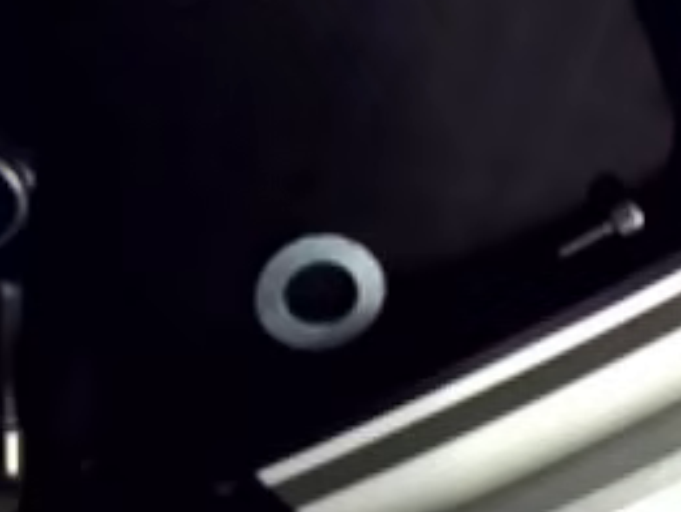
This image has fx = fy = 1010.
Question: How far from the surface at <564, 231> is the surface at <463, 147>? I need it in cm. A rough figure will do. Answer in a sentence.
Answer: The straight-line distance between the surface at <463, 147> and the surface at <564, 231> is 3 cm.

Question: what is distance of the surface at <457, 463> to the camera
I need it in cm. A rough figure will do. Answer in a sentence.
Answer: Seen from the camera, the surface at <457, 463> lies at a depth of 21 cm.

Question: how far the surface at <624, 171> from the surface at <457, 463>
I need it in cm. A rough figure will do. Answer in a sentence.
Answer: Between the surface at <624, 171> and the surface at <457, 463>, the distance is 7 cm.

Question: Please tell me the depth of the surface at <624, 171> as seen from the camera. I need it in cm. A rough figure will do. Answer in a sentence.
Answer: Along the camera's viewing axis, the surface at <624, 171> is 18 cm out.

Question: depth from camera for the surface at <1, 152>
I need it in cm. A rough figure will do. Answer in a sentence.
Answer: Measured from the camera, the surface at <1, 152> is 15 cm away.

Question: What's the range from the camera to the surface at <343, 134>? I need it in cm. A rough figure will do. Answer in a sentence.
Answer: Measured from the camera, the surface at <343, 134> is 17 cm away.

